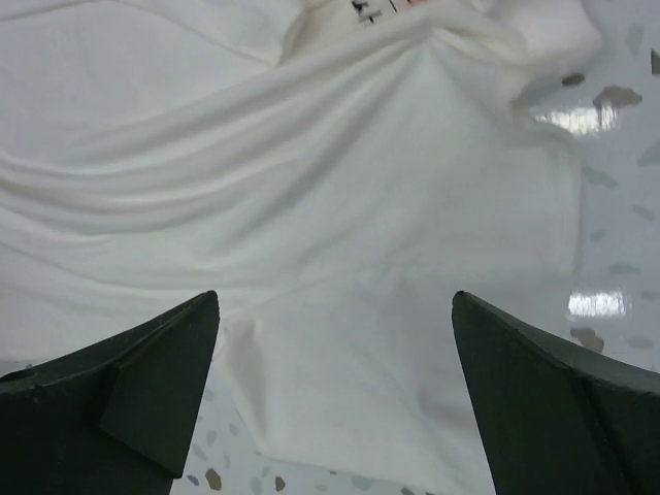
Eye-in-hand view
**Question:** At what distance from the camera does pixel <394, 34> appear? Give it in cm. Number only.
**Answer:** 23.3

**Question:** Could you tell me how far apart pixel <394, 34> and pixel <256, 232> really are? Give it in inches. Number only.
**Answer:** 5.9

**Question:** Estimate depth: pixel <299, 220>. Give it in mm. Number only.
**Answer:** 268

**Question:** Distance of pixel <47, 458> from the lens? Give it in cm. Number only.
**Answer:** 6.3

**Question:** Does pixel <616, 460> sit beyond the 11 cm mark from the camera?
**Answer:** nope

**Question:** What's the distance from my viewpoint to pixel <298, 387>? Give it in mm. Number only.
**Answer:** 285

